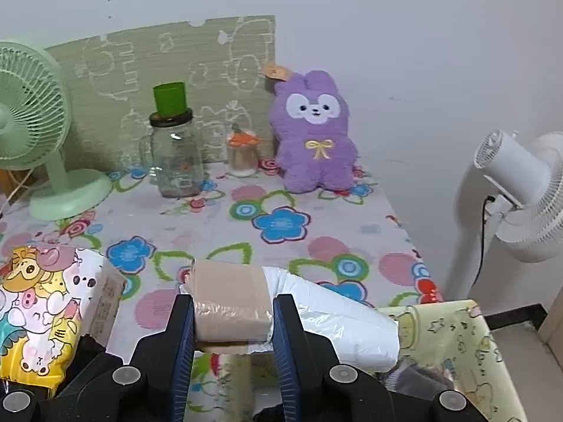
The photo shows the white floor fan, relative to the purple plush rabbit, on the right.
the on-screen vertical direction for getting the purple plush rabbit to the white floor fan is down
